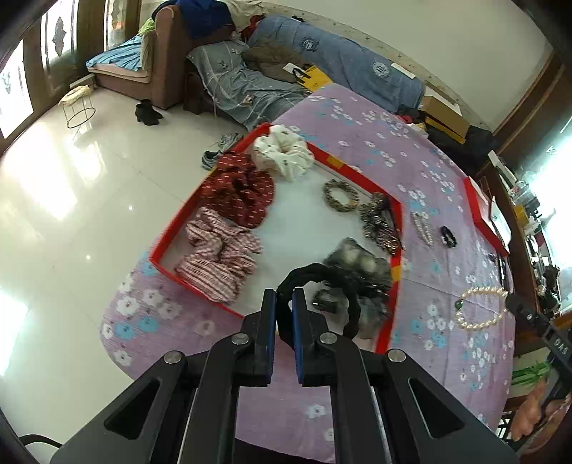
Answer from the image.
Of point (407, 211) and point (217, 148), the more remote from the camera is point (217, 148).
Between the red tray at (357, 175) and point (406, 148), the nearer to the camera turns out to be the red tray at (357, 175).
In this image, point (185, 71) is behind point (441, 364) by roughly 37.3 in.
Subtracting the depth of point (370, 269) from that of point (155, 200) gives 33.4 in.
